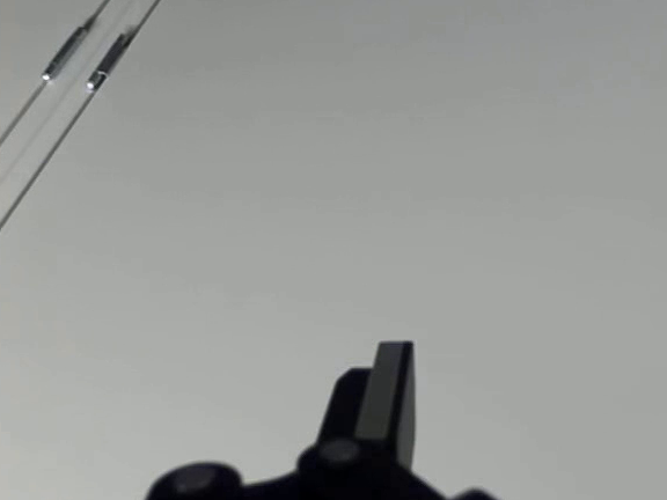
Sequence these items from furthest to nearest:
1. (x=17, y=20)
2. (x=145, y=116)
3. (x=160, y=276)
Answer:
(x=17, y=20)
(x=145, y=116)
(x=160, y=276)

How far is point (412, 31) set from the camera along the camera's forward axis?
707 mm

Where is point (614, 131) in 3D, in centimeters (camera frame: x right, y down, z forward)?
(20.0, -8.6, 54.5)

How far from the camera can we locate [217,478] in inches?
4.51

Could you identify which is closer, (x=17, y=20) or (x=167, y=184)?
(x=167, y=184)

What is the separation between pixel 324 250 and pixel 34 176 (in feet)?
0.800

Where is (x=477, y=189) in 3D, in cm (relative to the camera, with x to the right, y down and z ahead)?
(10.7, -4.5, 57.9)

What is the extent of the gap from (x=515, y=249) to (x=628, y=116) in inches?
5.22

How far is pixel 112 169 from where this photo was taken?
65.7 cm

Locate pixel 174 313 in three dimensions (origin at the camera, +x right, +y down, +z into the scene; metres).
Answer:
(-0.106, 0.044, 0.571)

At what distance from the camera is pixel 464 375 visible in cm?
48.6

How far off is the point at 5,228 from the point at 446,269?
12.97 inches

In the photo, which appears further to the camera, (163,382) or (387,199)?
(387,199)

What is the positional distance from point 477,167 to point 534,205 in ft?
0.216

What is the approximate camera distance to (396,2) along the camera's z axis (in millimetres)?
730

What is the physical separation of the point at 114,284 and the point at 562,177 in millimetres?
325

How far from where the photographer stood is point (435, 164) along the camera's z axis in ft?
2.017

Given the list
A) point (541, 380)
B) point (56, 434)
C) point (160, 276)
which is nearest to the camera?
point (541, 380)

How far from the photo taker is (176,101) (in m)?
0.694

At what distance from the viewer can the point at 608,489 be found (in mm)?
409

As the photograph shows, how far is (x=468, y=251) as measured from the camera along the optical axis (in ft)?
1.801

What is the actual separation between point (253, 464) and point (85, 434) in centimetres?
11.2

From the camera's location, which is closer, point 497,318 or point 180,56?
point 497,318
